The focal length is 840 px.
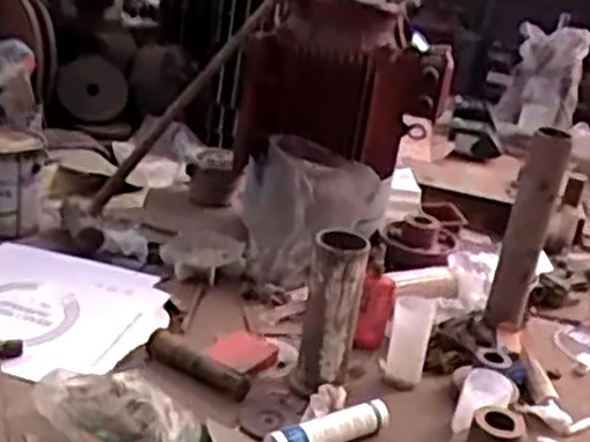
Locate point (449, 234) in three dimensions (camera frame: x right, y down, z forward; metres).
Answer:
(0.417, 0.036, 2.271)

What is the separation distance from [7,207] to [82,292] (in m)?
0.562

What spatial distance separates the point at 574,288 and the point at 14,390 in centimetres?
138.9

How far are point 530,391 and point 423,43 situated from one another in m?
0.910

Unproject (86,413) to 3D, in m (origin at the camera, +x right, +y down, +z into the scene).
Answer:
(-0.324, 0.300, 1.300)

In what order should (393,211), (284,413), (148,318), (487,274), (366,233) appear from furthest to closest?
(393,211) > (366,233) > (487,274) > (148,318) > (284,413)

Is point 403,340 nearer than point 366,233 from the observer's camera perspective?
Yes

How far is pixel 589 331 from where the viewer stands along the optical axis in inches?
78.64

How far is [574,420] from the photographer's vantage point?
5.188 ft

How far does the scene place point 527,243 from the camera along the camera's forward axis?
69.15 inches

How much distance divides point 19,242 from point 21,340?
2.097 ft

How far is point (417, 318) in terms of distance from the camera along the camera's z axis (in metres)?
1.548

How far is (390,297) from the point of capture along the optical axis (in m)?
1.732

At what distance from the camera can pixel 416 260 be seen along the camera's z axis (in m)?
2.051

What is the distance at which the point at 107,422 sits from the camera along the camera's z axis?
131.7cm

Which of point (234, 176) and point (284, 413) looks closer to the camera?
point (284, 413)

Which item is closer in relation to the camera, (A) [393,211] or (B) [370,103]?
(B) [370,103]

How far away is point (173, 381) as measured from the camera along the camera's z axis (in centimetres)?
147.8

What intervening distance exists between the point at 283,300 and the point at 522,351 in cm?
56.2

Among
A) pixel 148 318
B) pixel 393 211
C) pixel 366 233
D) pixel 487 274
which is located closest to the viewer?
pixel 148 318

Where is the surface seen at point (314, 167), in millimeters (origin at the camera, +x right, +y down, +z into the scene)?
(48, -131, 2044)

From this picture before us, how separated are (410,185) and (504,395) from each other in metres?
1.336

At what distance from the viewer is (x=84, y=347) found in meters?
1.652
